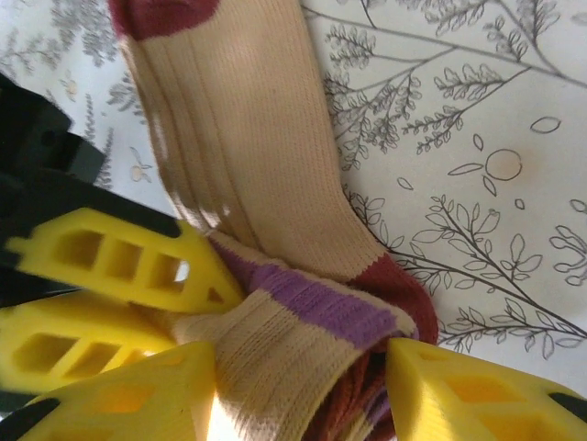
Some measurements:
Input: Tell me the sideways distance I'd have to cover to line up with the peach sock @ (249,138). Give it in mm. Format: JSON Positive means right.
Output: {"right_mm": -18}
Input: what's the forward distance to the peach sock @ (249,138) from the fingertips along the approach axis
Give it in mm. Format: JSON
Output: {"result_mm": 64}
